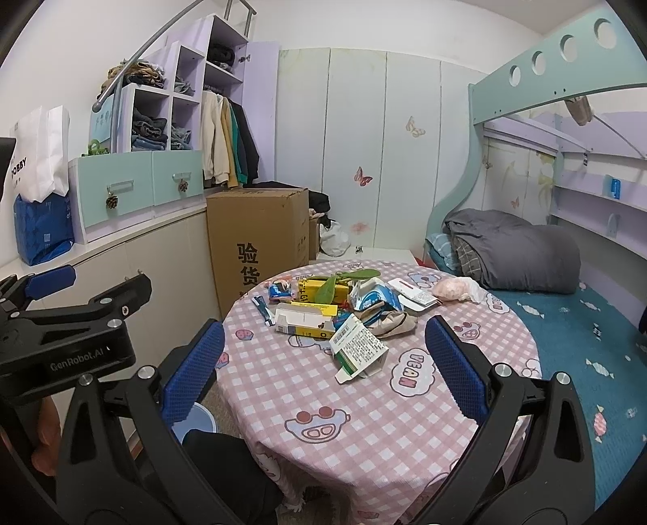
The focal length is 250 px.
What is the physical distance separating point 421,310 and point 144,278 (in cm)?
41.1

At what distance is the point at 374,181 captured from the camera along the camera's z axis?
5.345ft

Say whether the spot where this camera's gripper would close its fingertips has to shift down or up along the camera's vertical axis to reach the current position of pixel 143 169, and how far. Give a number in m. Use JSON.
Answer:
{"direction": "up", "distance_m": 0.350}

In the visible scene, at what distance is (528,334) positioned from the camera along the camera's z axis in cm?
32.0

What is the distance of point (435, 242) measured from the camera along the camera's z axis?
1562 mm

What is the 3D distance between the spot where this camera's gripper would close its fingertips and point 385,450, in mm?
182

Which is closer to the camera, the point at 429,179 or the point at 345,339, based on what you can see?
the point at 345,339

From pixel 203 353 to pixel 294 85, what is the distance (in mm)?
1831

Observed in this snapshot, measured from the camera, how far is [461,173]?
1508mm

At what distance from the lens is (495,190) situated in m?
1.49

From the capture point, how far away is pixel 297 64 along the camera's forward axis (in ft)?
4.66

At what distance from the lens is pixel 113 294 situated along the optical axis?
93mm

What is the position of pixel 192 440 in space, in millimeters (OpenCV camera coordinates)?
(-193, 282, 244)

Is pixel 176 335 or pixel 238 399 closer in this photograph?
pixel 238 399

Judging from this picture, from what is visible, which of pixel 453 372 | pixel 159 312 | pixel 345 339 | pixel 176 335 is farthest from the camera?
pixel 176 335

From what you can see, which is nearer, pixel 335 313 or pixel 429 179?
pixel 335 313

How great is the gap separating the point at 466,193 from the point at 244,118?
5.211 feet

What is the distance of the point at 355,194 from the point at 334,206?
6.76 inches

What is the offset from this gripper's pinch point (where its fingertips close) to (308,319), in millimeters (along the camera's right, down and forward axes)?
(-25, 68, 228)

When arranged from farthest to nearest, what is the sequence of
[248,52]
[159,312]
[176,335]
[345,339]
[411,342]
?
1. [248,52]
2. [176,335]
3. [159,312]
4. [411,342]
5. [345,339]

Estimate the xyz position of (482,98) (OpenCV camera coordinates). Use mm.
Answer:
(992, -943, 1124)

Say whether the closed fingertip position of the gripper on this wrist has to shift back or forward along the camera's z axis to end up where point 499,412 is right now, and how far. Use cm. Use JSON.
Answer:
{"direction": "back", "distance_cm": 8.5}

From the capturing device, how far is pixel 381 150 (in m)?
1.55

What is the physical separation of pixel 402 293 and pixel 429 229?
4.430ft

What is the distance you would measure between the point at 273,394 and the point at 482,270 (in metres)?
1.12

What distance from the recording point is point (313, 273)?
0.59 metres

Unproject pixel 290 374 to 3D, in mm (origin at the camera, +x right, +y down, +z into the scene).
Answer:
(-44, 162, 287)
